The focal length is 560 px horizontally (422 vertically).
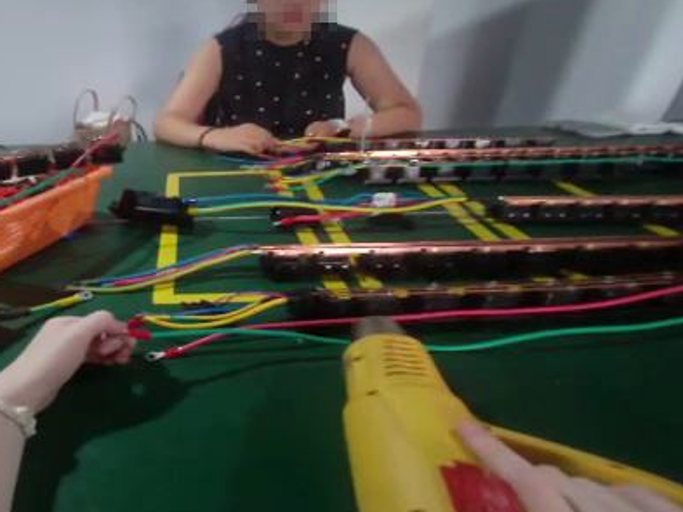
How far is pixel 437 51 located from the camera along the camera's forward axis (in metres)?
2.911

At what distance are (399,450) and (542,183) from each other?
81.1cm

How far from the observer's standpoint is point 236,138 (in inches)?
42.11

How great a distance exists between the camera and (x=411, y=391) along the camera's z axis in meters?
0.329

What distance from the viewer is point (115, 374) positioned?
0.397m

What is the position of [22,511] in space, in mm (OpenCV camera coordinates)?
(-171, 189, 261)

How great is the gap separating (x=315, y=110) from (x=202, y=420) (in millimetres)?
1199

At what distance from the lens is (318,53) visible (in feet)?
4.396

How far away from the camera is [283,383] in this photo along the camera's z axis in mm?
415

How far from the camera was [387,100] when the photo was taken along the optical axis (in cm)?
135.9

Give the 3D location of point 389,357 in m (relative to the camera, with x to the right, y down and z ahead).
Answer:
(0.027, 0.084, 0.363)

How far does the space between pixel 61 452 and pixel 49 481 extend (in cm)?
2.8

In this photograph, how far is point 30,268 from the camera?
1.838 feet

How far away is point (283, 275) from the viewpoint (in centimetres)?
59.9

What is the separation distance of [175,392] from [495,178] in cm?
74.2

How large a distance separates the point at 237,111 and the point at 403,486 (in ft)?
4.165

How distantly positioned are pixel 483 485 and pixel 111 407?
0.240 metres

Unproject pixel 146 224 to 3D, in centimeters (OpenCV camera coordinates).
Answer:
(-26.2, -6.0, 72.7)
